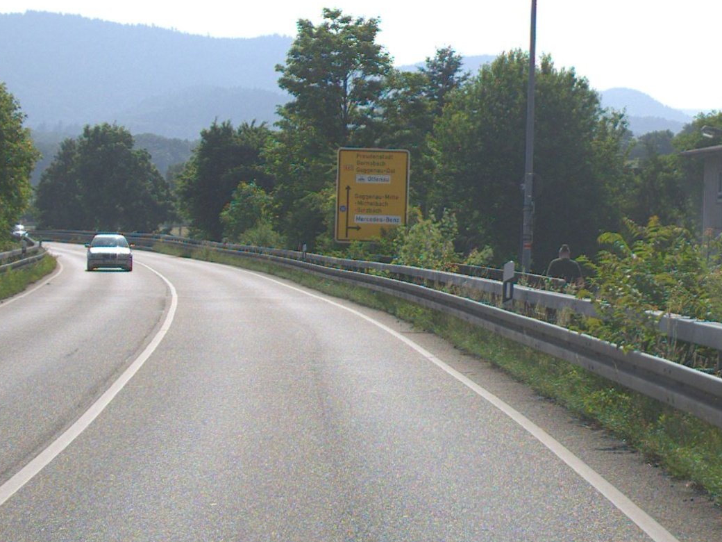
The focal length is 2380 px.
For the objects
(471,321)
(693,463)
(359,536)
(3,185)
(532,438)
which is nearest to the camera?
(359,536)

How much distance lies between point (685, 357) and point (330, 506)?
14.8ft

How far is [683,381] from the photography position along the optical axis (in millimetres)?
16319

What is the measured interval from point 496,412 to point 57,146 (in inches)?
2205

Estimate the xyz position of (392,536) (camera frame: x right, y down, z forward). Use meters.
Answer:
(0.16, 1.31, 11.82)

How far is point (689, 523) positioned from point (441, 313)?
25.2m

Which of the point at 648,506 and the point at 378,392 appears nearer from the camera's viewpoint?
the point at 648,506

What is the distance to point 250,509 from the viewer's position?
13035 millimetres

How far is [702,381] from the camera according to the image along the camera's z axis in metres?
15.4

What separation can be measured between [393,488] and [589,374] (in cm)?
678

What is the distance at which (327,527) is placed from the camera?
12.3 metres

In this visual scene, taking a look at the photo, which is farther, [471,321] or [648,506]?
[471,321]

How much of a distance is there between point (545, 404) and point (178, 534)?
30.7 ft

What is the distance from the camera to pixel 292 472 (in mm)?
15004

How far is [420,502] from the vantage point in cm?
1351

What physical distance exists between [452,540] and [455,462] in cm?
385

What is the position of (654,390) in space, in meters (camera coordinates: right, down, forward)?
(2.19, 0.88, 17.77)

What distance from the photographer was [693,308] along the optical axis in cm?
1773

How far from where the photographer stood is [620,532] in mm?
12063

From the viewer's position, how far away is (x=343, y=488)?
14022 millimetres

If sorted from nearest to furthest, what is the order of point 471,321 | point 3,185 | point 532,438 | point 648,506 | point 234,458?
point 648,506, point 234,458, point 532,438, point 471,321, point 3,185

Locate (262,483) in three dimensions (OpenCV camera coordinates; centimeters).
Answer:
(-60, 127, 1436)
